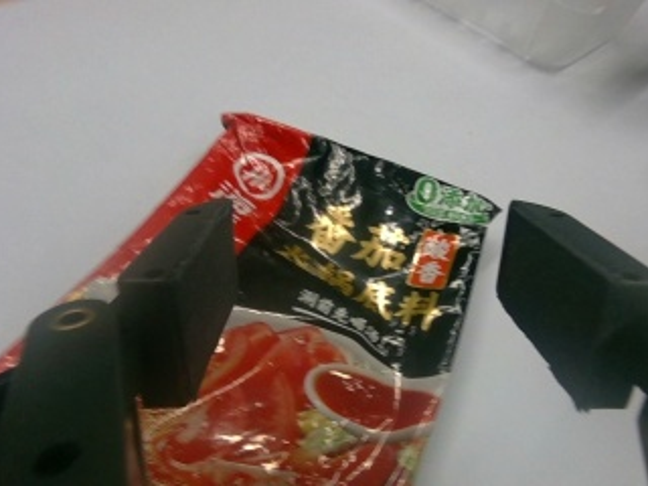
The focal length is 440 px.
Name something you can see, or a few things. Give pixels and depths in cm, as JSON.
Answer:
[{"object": "bin", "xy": [541, 27], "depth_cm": 33.2}]

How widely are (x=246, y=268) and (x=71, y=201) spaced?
0.107 m

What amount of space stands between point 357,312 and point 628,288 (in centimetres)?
12.0

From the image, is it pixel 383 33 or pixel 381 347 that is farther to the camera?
pixel 383 33

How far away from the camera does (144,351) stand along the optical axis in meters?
0.076

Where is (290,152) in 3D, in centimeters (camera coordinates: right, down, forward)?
(-1.7, -4.6, 22.5)

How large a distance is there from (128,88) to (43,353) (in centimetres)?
26.2

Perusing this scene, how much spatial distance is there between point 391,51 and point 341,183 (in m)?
0.183

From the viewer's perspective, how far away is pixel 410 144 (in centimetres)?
28.0

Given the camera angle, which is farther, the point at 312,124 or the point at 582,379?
the point at 312,124

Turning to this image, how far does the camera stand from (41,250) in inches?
8.11

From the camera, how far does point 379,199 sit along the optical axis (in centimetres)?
21.4

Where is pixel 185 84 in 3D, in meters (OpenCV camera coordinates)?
(-0.091, -0.105, 0.292)

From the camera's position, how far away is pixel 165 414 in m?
0.137

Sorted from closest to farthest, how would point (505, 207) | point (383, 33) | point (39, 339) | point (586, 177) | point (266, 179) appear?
1. point (39, 339)
2. point (266, 179)
3. point (505, 207)
4. point (586, 177)
5. point (383, 33)

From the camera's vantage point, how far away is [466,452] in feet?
0.557

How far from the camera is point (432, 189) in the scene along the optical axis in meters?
0.216

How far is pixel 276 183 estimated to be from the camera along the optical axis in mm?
219
